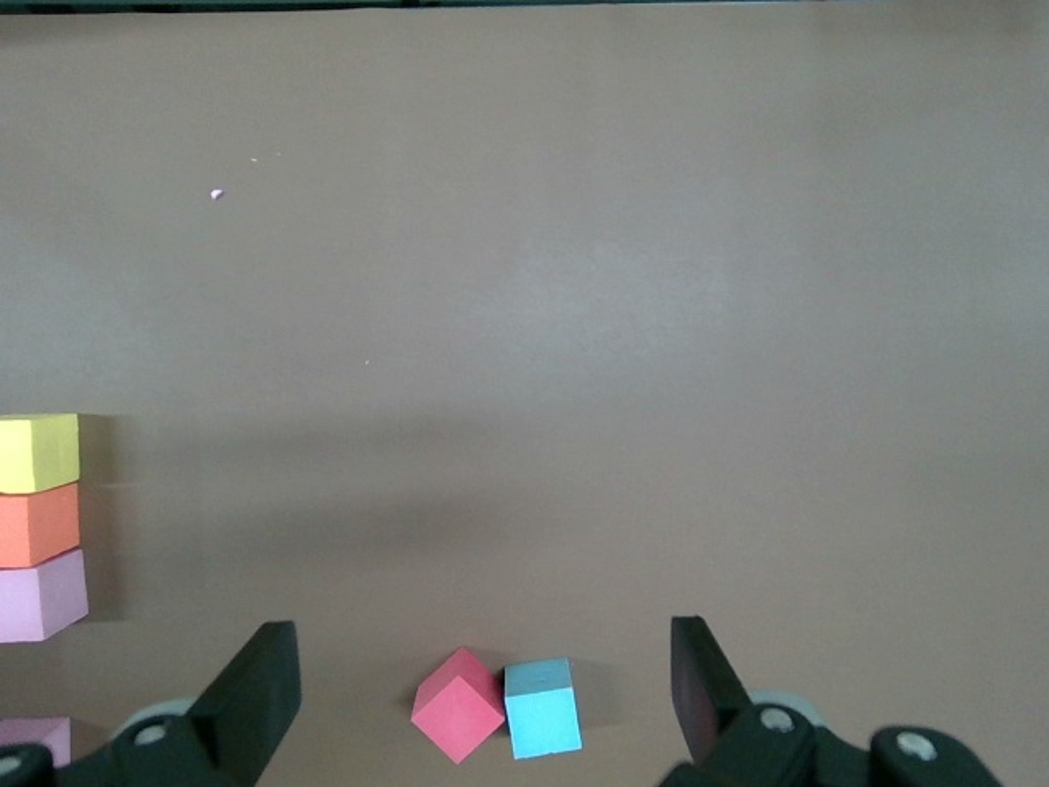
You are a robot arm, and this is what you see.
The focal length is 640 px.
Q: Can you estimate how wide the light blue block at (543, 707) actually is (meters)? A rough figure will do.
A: Approx. 0.06m
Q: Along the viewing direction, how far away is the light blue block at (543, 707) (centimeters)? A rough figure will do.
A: Approx. 56cm
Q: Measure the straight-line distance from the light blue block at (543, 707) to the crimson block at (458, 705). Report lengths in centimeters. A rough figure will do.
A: Approx. 8cm
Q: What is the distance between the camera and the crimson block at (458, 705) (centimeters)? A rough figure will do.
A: Approx. 55cm
